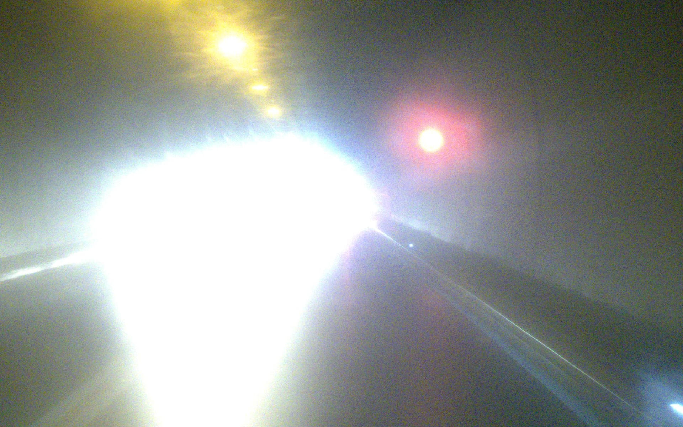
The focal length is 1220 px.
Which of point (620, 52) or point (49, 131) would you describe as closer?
point (620, 52)

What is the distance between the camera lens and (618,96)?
1502 cm

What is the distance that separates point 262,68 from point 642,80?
803 inches

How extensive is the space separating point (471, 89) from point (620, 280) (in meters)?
15.2

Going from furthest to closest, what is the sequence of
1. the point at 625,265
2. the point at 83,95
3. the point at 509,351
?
the point at 83,95 → the point at 625,265 → the point at 509,351

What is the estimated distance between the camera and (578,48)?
16.6m

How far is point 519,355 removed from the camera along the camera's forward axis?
1146 cm

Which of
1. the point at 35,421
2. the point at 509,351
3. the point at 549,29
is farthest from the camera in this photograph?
the point at 549,29

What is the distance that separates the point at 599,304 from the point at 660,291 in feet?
6.23

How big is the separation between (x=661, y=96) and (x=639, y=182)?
1361 millimetres

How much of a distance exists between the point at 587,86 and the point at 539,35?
2.72 m

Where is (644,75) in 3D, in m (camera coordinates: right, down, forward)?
(3.44, -1.49, 13.74)

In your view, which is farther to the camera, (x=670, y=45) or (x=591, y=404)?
(x=670, y=45)

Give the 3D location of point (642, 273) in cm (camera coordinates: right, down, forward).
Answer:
(328, 69, 1317)

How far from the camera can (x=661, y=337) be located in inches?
451

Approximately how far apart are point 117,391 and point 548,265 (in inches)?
449

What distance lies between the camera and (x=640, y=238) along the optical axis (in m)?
14.0

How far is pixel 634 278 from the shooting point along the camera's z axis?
13.9m

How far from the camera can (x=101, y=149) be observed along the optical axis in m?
35.2

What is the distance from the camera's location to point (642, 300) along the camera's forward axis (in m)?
13.2

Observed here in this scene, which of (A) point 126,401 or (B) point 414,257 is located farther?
(B) point 414,257

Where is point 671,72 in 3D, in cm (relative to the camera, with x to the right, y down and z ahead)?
(342, -139, 1253)

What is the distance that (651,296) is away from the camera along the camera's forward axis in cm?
1281
